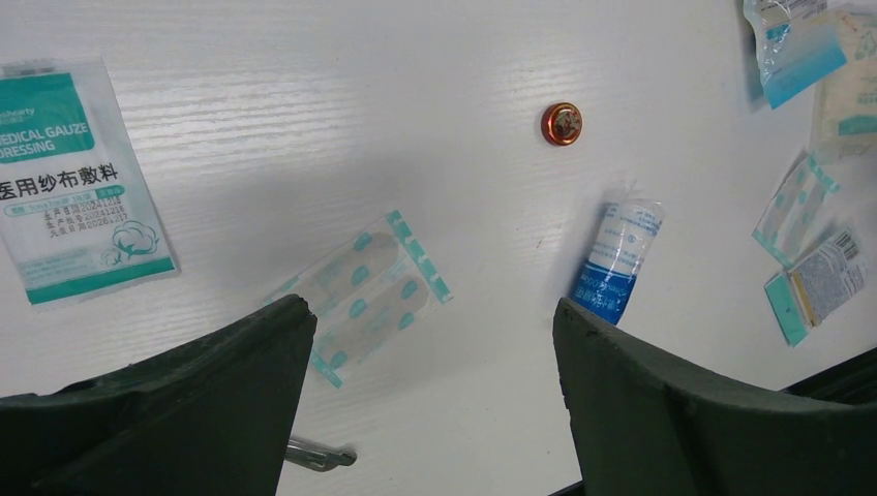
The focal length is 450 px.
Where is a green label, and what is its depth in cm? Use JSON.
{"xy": [43, 123], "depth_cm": 18.7}
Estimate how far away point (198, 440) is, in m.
0.083
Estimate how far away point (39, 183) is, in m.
0.190
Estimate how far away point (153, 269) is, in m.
0.212
